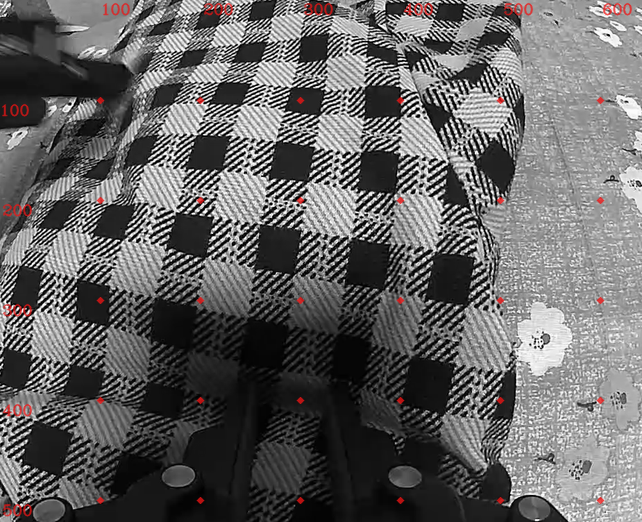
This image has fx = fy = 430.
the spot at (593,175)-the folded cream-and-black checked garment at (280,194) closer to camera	The folded cream-and-black checked garment at (280,194)
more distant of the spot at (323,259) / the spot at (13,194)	The spot at (13,194)
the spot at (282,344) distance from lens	11 cm
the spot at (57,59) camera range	12 cm
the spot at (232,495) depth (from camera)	7 cm
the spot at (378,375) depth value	11 cm
